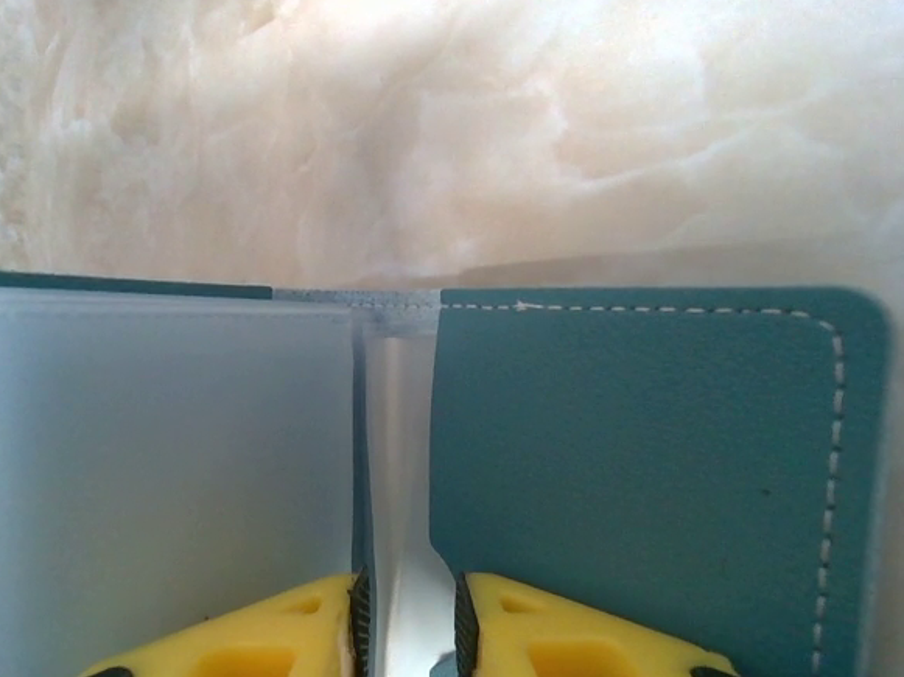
(1) State the distance between the gripper fingertips and the card holder seen at (644,505). Roughly is fine.
Solution: 4 cm
(2) State the distance between the gripper fingertips and the frosted pocket seen at (147,489). Roughly is fine.
Solution: 4 cm
(3) Please estimate how far the pale sheet seen at (405,461) lies ahead of the gripper tips along its pointing axis. Roughly is fine.
Solution: 2 cm
(4) To center the gripper's aim on the pale sheet seen at (405,461), which vertical direction in the camera picture?
Solution: up
